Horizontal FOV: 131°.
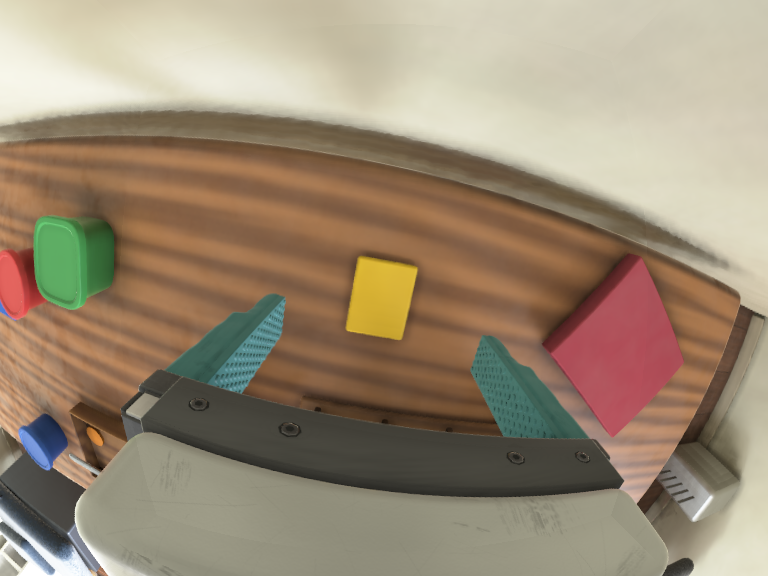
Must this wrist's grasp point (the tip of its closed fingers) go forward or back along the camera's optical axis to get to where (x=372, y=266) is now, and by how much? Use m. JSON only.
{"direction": "forward", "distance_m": 0.061}

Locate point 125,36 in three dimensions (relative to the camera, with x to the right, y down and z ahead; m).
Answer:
(-0.105, -0.102, 0.080)

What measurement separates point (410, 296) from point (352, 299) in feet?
0.143

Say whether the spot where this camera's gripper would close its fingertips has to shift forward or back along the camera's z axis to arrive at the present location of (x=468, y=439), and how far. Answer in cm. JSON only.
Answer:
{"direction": "back", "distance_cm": 11.2}

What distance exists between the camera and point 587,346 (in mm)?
250

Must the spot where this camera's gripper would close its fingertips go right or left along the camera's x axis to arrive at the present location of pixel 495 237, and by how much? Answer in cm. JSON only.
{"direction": "right", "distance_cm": 8.6}

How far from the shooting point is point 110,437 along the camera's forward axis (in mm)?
293

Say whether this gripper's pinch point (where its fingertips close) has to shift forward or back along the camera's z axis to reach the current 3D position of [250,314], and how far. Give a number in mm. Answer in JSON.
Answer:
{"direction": "back", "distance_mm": 44}

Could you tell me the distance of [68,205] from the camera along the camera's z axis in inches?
8.91

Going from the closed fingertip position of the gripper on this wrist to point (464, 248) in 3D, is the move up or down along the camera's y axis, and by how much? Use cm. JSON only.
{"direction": "up", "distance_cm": 5.6}

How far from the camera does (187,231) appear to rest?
0.785 feet

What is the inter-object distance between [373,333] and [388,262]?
2.22 inches

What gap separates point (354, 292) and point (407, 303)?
41mm

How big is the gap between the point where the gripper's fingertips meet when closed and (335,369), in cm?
10.4

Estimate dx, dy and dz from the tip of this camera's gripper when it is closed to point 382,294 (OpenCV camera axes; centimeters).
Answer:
(0.0, -2.2, 6.6)

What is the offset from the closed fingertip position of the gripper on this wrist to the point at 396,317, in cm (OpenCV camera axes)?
(1.1, -0.4, 7.1)

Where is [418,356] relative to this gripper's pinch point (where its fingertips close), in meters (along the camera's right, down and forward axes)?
(0.029, 0.029, 0.086)

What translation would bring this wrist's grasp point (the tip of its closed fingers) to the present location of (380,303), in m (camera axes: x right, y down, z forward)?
(-0.001, -0.015, 0.068)

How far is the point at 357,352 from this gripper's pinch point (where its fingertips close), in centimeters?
9.0

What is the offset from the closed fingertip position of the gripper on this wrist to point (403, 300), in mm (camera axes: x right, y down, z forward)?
(16, -17, 68)
